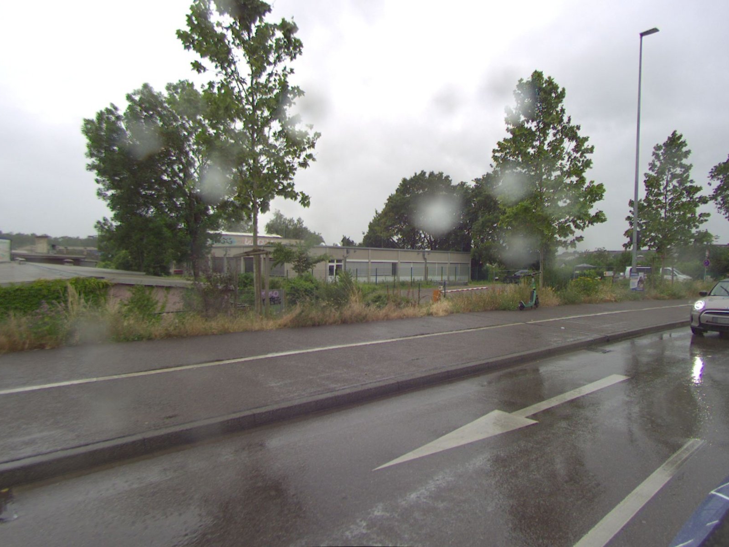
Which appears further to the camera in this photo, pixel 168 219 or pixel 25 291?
pixel 168 219

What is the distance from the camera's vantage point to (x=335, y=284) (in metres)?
13.3

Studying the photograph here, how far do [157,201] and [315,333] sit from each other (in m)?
26.0

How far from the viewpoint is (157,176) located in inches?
1243

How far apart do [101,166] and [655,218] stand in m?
34.4

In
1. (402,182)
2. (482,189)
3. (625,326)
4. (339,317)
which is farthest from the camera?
(402,182)

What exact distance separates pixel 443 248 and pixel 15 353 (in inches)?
2655

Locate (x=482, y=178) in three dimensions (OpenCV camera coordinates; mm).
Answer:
(16881, -13159, 64825)

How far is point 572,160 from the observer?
17659 millimetres

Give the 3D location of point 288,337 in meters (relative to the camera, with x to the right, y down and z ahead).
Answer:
(-1.36, 1.09, 8.09)

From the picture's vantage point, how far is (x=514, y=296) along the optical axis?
14845 millimetres

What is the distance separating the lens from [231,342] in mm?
7423

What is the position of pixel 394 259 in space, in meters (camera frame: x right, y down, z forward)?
(3.59, -1.64, 54.14)

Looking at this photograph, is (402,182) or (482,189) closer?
(482,189)

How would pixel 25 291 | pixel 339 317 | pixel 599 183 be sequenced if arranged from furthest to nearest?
pixel 599 183 → pixel 25 291 → pixel 339 317

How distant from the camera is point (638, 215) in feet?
70.0

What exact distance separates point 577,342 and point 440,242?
7166 cm

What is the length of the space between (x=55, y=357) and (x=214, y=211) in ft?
98.1

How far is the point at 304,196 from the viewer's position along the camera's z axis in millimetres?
10851

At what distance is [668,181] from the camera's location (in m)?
25.2

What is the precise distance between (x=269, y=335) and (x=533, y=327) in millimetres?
6144

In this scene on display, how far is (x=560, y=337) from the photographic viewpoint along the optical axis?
9441 mm
